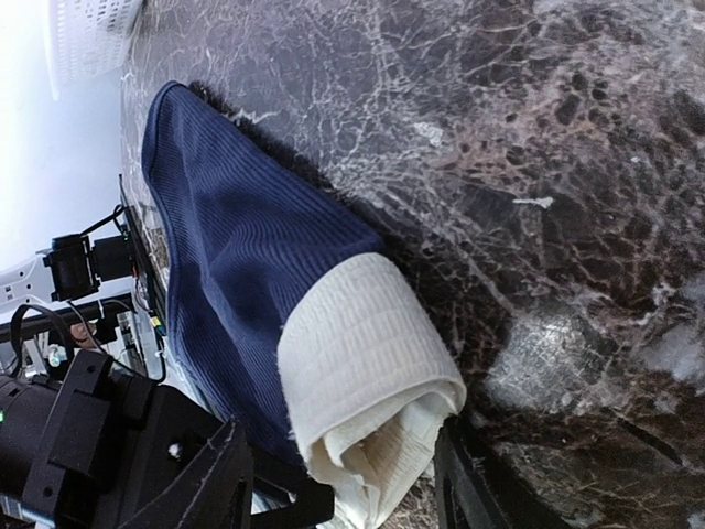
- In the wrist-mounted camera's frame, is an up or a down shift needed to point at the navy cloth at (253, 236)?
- Up.
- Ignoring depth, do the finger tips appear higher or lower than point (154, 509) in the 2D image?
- Higher.
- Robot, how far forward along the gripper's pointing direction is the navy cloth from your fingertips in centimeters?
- Around 6.0 cm.
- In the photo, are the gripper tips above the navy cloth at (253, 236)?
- No.
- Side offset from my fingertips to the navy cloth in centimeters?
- Left 3.2 cm.
